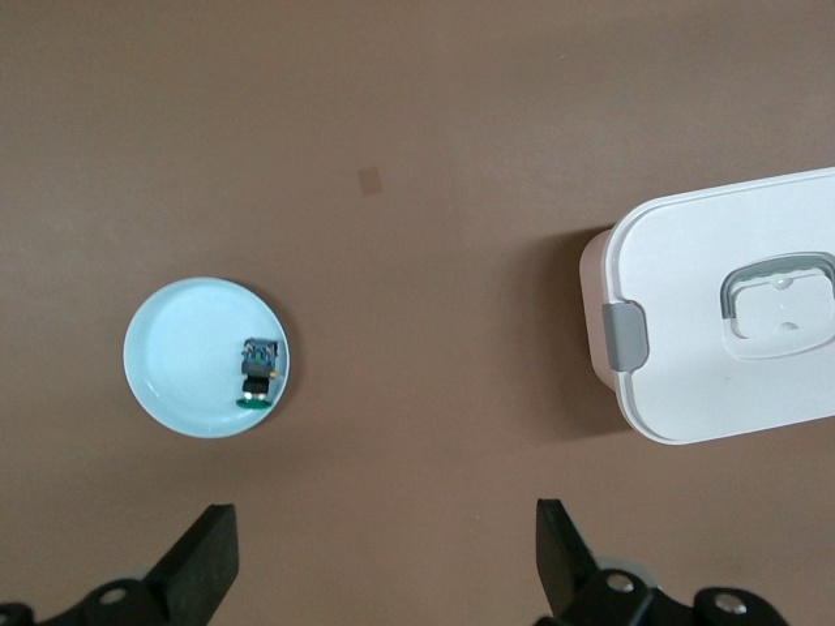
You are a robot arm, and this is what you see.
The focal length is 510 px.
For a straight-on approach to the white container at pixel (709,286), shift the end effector 27.8 centimeters right and 6.6 centimeters up.
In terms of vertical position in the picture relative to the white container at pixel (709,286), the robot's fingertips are further down.
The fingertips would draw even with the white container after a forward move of 31.1 centimeters.
